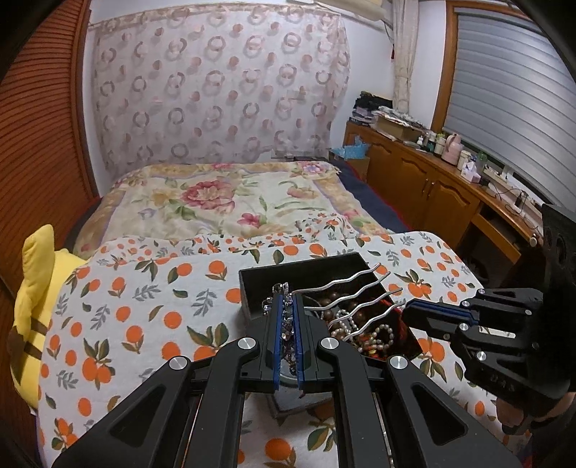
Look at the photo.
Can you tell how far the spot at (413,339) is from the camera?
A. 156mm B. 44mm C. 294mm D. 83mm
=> A
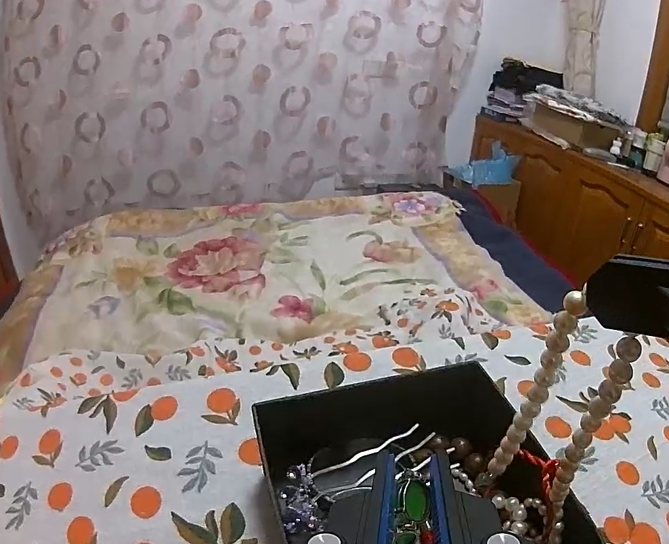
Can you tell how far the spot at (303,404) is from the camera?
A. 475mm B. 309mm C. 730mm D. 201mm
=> D
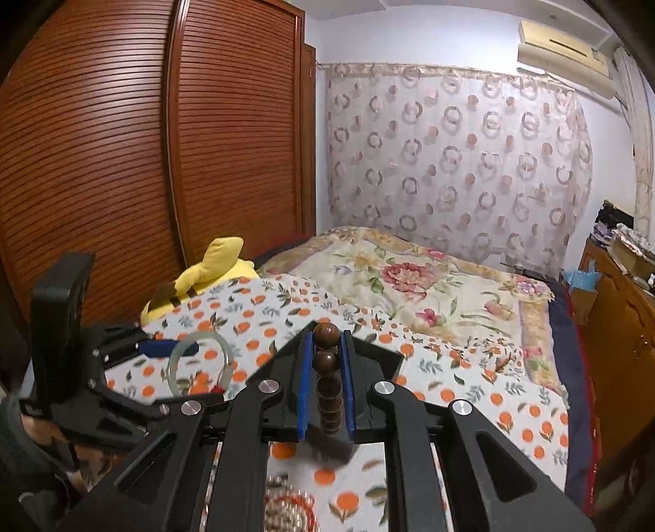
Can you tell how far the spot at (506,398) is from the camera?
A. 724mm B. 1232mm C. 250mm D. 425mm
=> C
